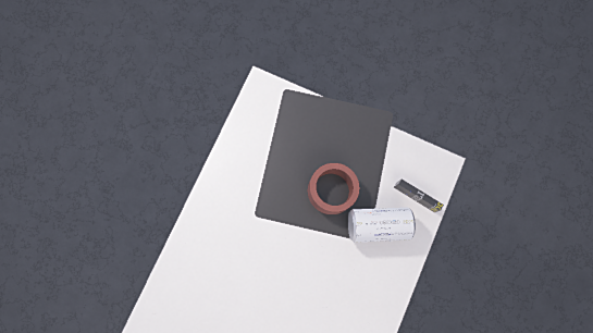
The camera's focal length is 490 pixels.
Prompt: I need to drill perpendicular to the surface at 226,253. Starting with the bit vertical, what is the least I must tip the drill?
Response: 0 degrees.

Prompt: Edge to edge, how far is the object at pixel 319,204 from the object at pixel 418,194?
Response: 3.2 in.

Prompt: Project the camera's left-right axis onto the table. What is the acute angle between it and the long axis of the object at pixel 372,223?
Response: 3 degrees.

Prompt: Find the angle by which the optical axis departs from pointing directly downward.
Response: 13 degrees.

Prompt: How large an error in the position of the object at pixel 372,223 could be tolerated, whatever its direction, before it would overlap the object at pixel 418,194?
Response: 1.2 in.

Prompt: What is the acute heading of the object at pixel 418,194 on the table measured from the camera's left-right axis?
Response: 32 degrees.

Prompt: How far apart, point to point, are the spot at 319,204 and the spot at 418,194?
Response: 8.1 in.

